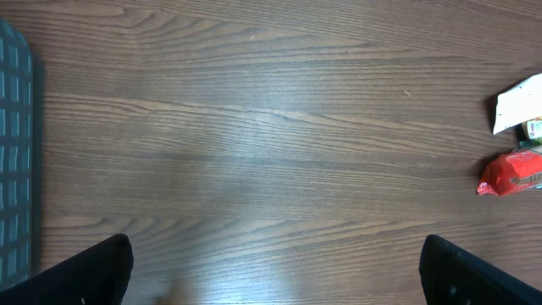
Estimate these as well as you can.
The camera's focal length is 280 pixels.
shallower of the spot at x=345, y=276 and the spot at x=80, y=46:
the spot at x=80, y=46
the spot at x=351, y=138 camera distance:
42.9 centimeters
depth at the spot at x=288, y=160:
41.2 centimeters
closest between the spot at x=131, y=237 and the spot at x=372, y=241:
the spot at x=131, y=237
